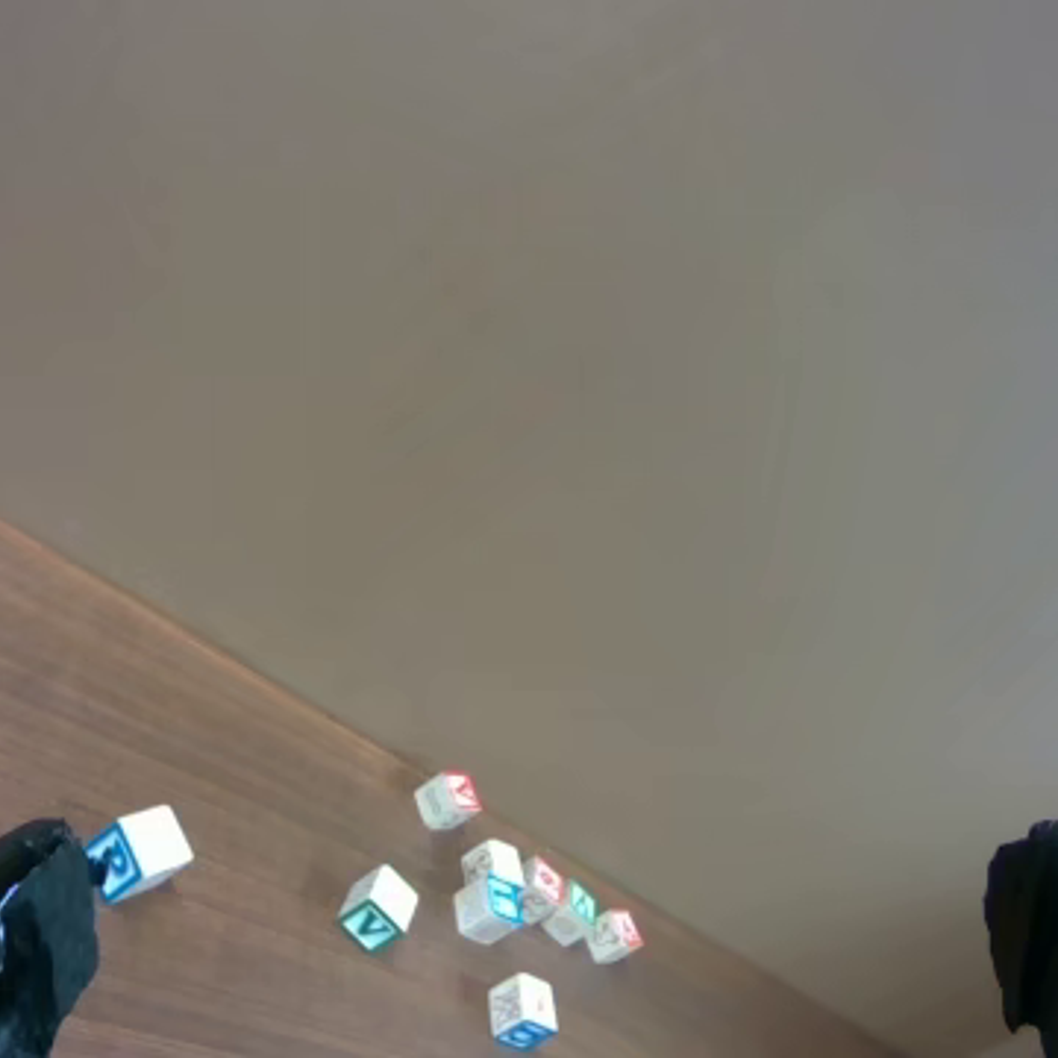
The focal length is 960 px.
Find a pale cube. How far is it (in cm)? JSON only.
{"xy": [142, 853], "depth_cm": 42.8}
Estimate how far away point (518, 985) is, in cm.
58.4
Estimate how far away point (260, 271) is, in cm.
46.2
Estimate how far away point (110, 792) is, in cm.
47.0
